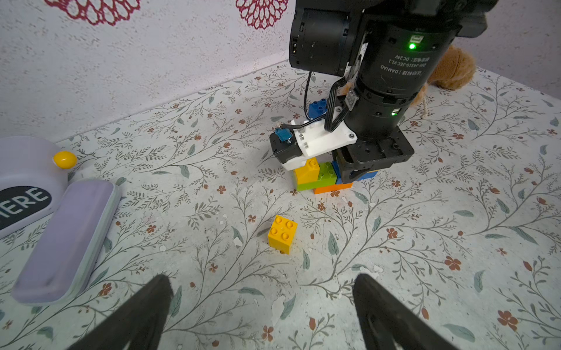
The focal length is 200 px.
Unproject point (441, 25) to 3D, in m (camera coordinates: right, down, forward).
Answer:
(0.119, -0.094, 0.133)

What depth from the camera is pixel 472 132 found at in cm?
37.3

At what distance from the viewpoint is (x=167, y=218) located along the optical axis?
0.326 m

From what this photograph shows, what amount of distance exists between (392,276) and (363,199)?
10.6 cm

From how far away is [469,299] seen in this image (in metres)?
0.233

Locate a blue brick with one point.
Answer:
(367, 175)

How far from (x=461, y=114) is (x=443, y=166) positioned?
0.507 ft

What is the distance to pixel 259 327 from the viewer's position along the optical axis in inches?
9.21

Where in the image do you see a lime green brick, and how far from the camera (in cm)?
(326, 178), 27.0 cm

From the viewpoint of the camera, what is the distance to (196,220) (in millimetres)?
319

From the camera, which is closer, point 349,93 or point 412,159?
point 349,93

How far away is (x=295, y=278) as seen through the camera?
26.1 centimetres

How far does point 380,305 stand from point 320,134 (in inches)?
6.95

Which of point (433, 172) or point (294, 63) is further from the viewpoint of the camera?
point (433, 172)

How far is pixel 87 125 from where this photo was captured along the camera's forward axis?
19.32 inches

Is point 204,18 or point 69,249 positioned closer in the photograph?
point 69,249

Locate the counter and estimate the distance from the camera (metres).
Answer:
(212, 152), 0.403 metres

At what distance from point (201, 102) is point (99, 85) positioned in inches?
8.85

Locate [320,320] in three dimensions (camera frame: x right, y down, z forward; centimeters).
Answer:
(6.4, 16.5, 23.3)

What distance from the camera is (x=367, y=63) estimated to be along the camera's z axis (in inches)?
6.67

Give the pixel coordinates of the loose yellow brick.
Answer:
(282, 234)
